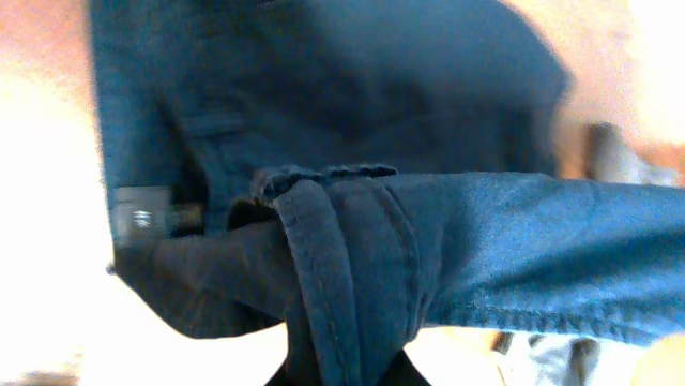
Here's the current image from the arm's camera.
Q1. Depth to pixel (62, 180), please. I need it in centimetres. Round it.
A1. 19

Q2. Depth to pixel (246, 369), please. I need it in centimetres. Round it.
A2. 27

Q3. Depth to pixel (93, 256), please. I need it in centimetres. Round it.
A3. 21

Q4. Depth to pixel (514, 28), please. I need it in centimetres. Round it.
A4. 39

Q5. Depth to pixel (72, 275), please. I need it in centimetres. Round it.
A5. 20

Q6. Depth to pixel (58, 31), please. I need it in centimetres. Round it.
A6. 19

